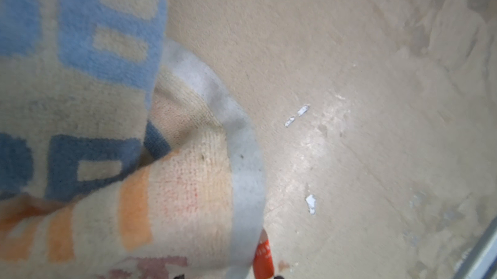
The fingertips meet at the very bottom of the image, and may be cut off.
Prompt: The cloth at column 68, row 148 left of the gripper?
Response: Yep

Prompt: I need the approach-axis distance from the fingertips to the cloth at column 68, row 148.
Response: 15 mm

